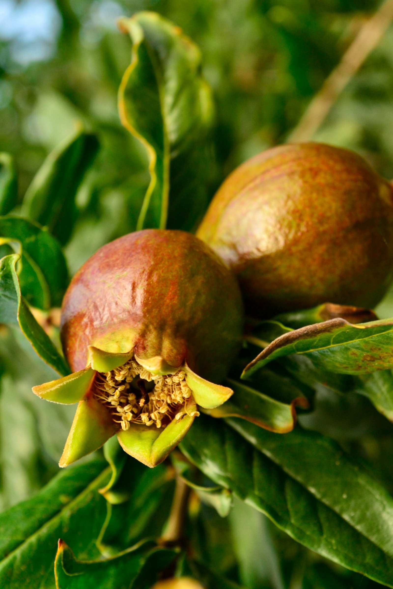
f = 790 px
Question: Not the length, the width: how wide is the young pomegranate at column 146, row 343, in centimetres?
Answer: 3.8 centimetres

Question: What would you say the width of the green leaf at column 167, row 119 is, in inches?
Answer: 1.0 inches

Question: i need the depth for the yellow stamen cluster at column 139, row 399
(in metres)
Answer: 0.178 metres

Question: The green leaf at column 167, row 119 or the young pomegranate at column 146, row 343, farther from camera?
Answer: the green leaf

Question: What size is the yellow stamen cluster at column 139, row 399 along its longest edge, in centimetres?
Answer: 2.4 centimetres

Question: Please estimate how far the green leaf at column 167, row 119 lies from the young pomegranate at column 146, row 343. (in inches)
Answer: 3.5 inches

